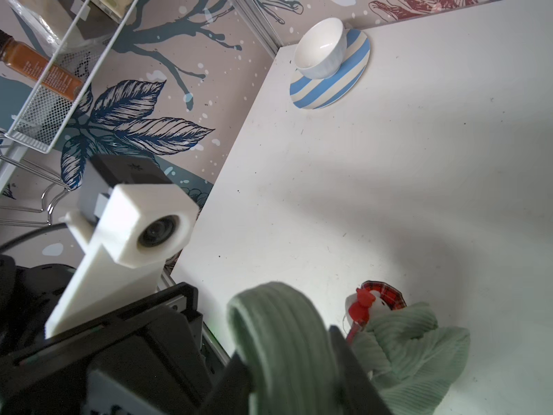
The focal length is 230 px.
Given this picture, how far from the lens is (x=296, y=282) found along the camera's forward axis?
0.412 metres

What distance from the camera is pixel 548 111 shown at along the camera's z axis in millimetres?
265

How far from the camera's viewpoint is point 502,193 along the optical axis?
26.9 centimetres

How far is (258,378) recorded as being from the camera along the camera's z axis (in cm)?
7.8

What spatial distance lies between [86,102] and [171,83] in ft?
0.603

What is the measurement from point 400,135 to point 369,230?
0.159 meters

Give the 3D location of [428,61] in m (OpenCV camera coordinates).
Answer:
(0.265, -0.238, 0.386)

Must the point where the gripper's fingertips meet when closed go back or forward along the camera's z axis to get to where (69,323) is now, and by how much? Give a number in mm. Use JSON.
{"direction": "forward", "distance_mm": 28}

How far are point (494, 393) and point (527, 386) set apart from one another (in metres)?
0.029

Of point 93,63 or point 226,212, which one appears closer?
point 93,63

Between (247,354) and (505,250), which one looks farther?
(505,250)

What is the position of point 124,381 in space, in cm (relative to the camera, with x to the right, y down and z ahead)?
(-6.5, 7.0, 10.5)

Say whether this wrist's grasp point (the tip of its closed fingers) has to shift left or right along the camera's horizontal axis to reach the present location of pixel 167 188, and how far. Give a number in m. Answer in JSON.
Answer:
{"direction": "left", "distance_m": 0.059}

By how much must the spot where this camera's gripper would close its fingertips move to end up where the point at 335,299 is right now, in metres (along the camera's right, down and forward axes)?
(0.086, 0.084, 0.264)

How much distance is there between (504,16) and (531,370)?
0.450 m

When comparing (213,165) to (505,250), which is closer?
(505,250)

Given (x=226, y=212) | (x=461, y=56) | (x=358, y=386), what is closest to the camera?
(x=358, y=386)

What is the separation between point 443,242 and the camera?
0.961 ft

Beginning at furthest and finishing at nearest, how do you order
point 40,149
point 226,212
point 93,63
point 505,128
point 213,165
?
1. point 213,165
2. point 226,212
3. point 93,63
4. point 40,149
5. point 505,128

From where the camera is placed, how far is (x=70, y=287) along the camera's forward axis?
4.53 inches

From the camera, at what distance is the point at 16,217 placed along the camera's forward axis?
507mm

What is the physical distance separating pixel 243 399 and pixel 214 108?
0.726 meters

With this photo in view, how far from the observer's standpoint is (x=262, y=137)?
610 mm

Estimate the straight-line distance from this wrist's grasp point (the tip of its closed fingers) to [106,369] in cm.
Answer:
8.3

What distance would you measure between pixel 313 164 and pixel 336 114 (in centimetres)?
11.0

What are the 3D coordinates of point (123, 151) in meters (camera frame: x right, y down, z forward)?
(-0.368, -0.127, 0.588)

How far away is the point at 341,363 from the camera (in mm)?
72
